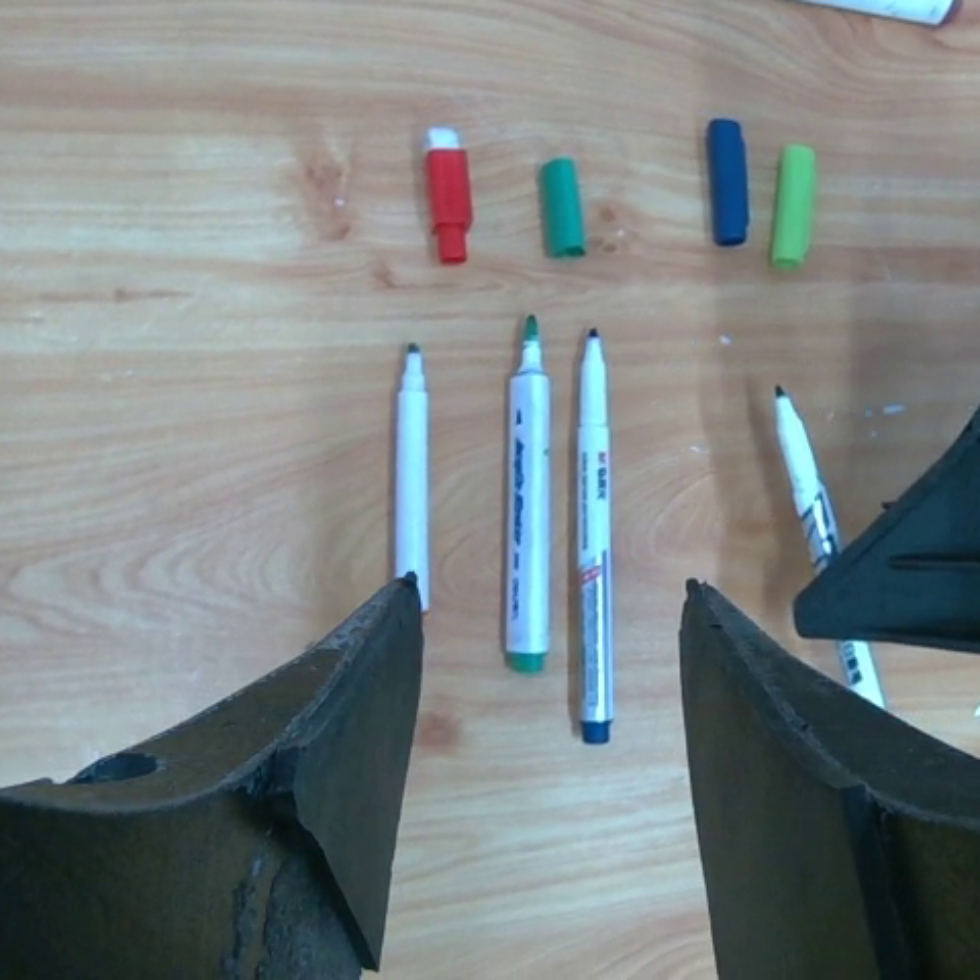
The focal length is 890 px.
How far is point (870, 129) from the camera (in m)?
0.328
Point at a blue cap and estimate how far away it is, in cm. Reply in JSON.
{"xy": [727, 162], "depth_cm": 30.1}
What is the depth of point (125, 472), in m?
0.253
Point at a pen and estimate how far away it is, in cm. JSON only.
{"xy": [597, 429], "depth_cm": 28.4}
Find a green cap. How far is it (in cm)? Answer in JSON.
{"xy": [795, 194], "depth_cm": 30.7}
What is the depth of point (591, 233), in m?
0.296
